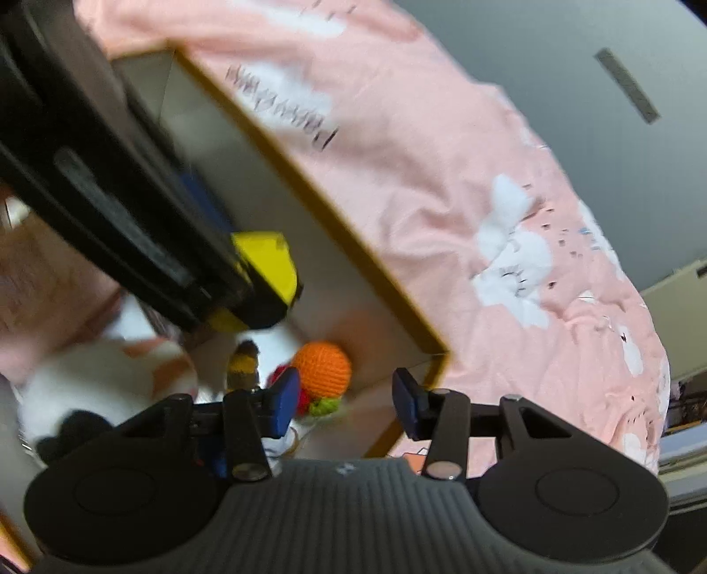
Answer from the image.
Q: Is the spot at (384, 348) nearer than 4 in to the camera or not?
A: no
Q: distance from the spot at (349, 150) to the spot at (384, 348)?
A: The straight-line distance between the spot at (349, 150) and the spot at (384, 348) is 7.9 in.
Q: How far is the spot at (584, 188) from where the picture was taken?
A: The camera's distance to the spot at (584, 188) comes out to 49.3 in.
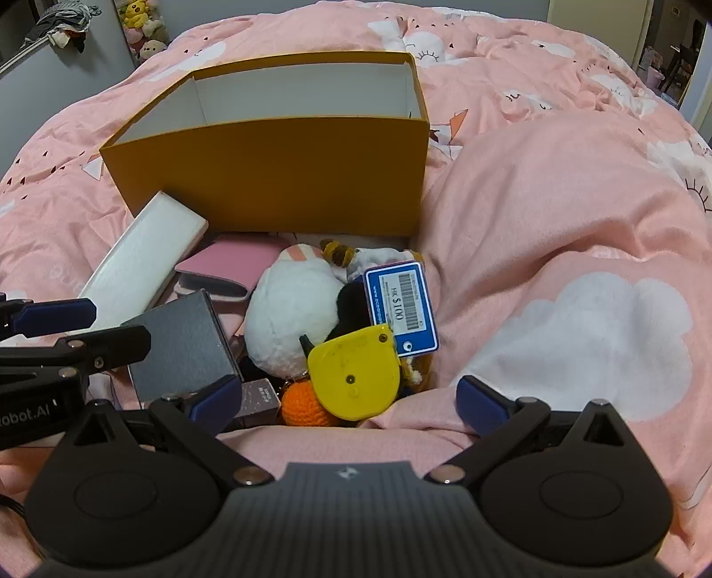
Q: Is the spot at (506, 246) nearer than 5 in to the camera or not?
A: no
Q: distance from the spot at (506, 246) to the spot at (304, 522)?
A: The straight-line distance between the spot at (506, 246) and the spot at (304, 522) is 8.2 in.
Q: How far is the spot at (258, 141) from where the picture was taken?
A: The camera's distance to the spot at (258, 141) comes out to 8.9 in.
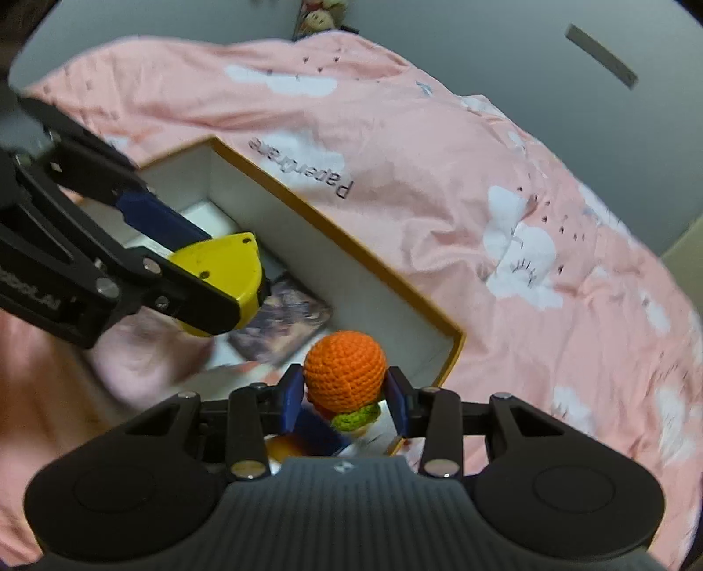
Q: Is the spot at (589, 348) nearer than 8.8 in to the camera or not?
A: no
Q: distance from the spot at (589, 348) to the spot at (570, 88)?
A: The straight-line distance between the spot at (589, 348) and the spot at (570, 88) is 60.1 in.
Q: How far is the spot at (509, 243) from where the picture was taken?
A: The camera's distance to the spot at (509, 243) comes out to 15.8 in.
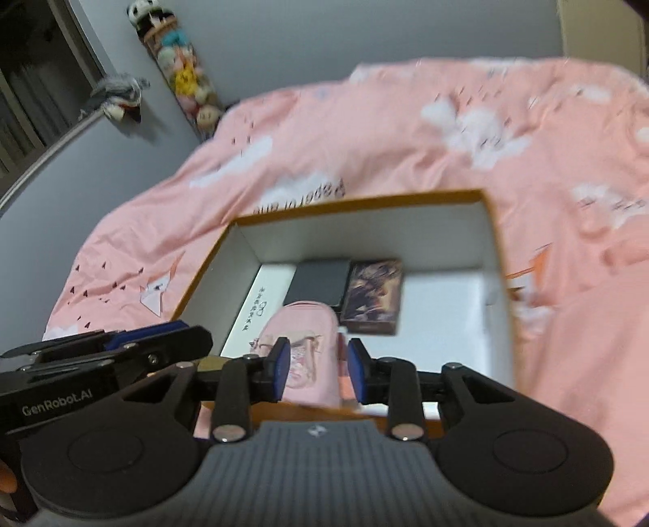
Q: Is the spot at (355, 99) nearer than 37 in to the camera or not?
A: yes
Q: distance from the spot at (76, 351) to the spot at (355, 99)?
A: The straight-line distance between the spot at (76, 351) and the spot at (355, 99) is 21.9 in.
Q: How far is the spot at (76, 351) from where the picture was taken?
A: The camera's distance to the spot at (76, 351) comes out to 5.4 in.
